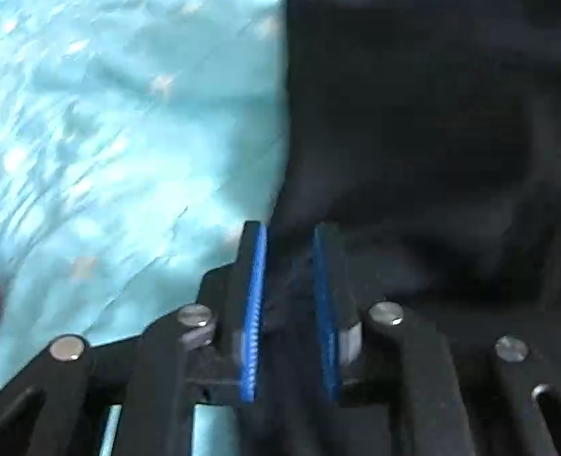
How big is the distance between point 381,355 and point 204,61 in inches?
10.30

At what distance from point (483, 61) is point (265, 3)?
19.0 centimetres

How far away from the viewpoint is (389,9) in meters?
0.273

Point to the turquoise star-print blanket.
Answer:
(90, 30)

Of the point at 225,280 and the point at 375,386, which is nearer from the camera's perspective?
the point at 375,386

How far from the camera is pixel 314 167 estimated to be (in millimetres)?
217

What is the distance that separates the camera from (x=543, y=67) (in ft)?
0.729

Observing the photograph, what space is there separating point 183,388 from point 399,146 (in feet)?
0.599

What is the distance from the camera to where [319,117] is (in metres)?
0.234

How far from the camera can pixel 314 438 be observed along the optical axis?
0.468 feet

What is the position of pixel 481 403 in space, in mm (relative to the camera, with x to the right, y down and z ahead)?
(38, 36, 69)

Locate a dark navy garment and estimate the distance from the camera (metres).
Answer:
(475, 111), 0.216 metres

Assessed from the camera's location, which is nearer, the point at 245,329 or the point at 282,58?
the point at 245,329

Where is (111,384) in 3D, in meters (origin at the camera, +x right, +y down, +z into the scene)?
(-0.032, 0.031, 0.072)

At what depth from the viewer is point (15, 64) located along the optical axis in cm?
41.2

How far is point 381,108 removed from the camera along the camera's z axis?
0.230 metres

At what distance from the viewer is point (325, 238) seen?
108 millimetres

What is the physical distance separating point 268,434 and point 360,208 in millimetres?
112

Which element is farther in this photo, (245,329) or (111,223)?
(111,223)
